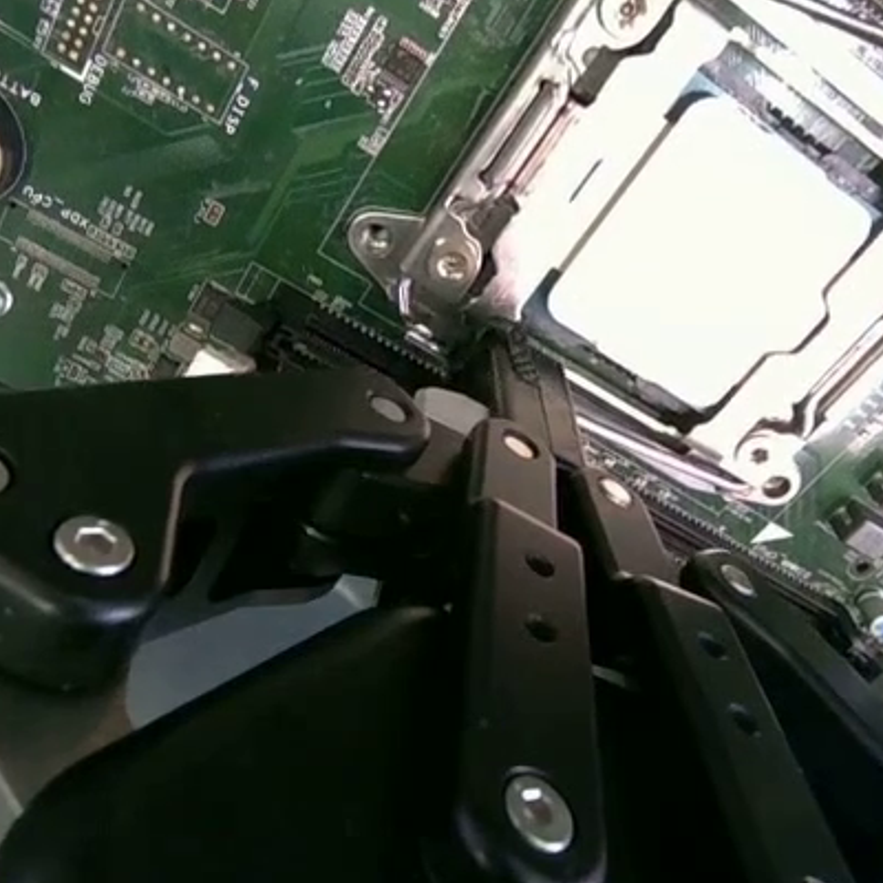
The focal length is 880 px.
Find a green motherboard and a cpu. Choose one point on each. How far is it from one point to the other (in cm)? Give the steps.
Green motherboard: pixel (186, 118), depth ≈ 14.1 cm
Cpu: pixel (714, 270), depth ≈ 14.6 cm
Difference in the image plane ≈ 9.0 cm
Depth difference = 14.6 − 14.1 = 0.5 cm
Total distance = √(difference in the image plane² + depth difference²) = √(9.0² + 0.5²) = 9.0 cm
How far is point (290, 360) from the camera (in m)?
0.153
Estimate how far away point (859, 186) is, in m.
0.143
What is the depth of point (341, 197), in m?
0.148
